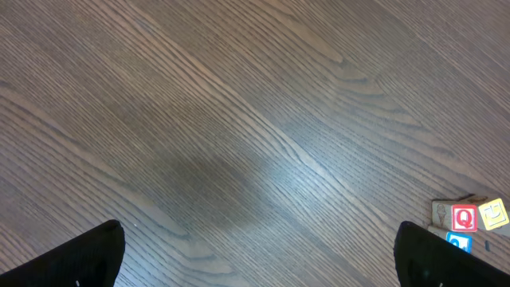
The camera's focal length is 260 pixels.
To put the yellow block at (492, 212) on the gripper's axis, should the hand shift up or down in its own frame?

Down.

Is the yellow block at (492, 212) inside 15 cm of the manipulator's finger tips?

No.

